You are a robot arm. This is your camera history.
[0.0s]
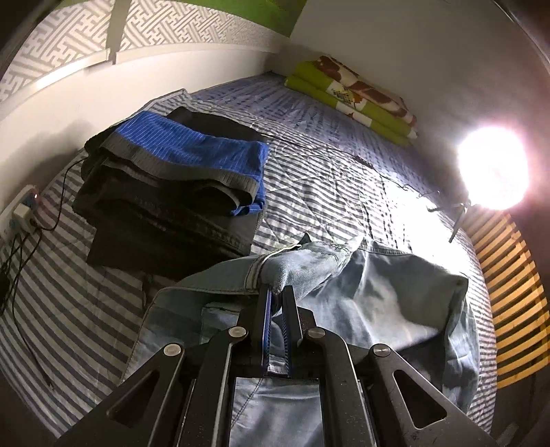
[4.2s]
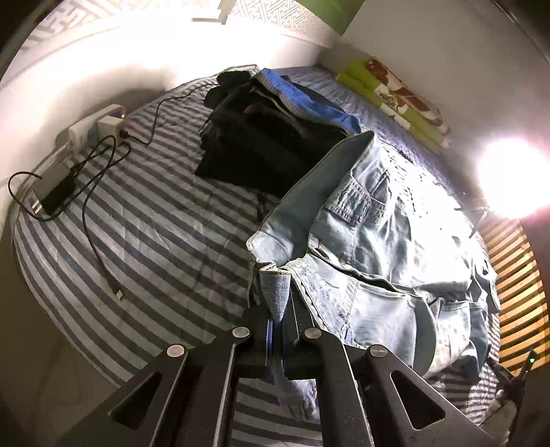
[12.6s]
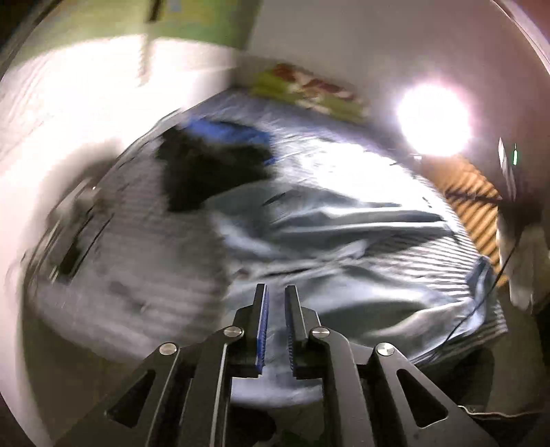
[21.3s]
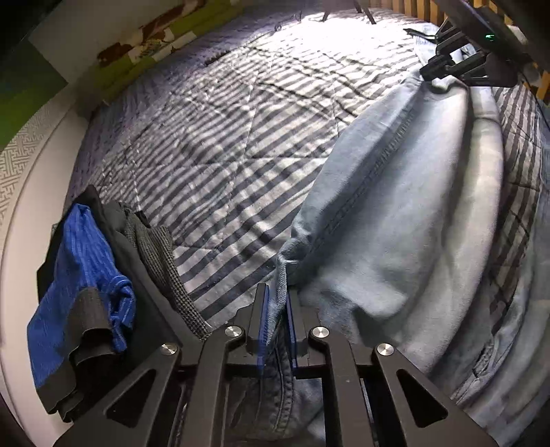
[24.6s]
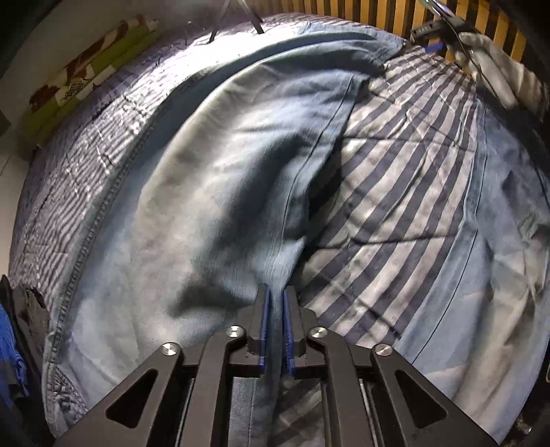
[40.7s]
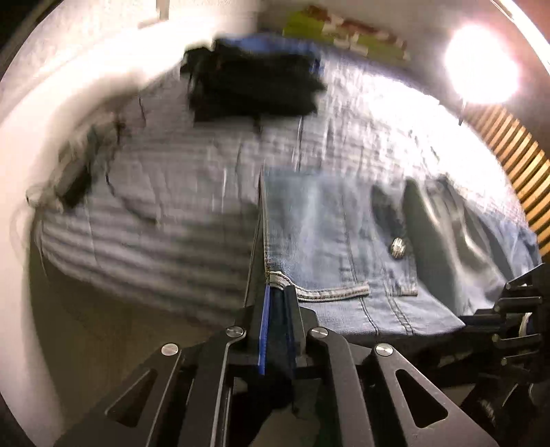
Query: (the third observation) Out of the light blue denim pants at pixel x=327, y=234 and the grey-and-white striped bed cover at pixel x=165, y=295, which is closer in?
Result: grey-and-white striped bed cover
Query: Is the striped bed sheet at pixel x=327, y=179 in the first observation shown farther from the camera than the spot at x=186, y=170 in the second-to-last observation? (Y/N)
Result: Y
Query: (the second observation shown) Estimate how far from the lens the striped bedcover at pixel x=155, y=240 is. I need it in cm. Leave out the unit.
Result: 22.0
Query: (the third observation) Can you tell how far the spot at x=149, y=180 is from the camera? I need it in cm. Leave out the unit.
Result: 46.8
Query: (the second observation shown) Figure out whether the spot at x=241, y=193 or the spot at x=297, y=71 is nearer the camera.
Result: spot at x=241, y=193
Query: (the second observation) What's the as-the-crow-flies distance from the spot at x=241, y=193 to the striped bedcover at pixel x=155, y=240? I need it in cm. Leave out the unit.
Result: 13.8
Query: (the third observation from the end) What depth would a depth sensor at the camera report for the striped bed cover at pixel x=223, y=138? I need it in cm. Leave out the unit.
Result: 24.0
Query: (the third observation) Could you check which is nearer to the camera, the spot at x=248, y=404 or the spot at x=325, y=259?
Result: spot at x=248, y=404
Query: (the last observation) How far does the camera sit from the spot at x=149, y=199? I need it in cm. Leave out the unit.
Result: 24.5
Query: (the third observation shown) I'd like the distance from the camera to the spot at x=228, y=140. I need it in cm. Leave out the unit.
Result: 42.9
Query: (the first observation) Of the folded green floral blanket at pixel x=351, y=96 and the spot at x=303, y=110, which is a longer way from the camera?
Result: folded green floral blanket at pixel x=351, y=96
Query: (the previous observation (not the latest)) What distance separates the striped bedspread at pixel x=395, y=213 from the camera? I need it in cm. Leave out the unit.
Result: 17.8
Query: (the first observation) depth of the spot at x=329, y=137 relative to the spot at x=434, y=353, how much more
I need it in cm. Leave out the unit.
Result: 42.1
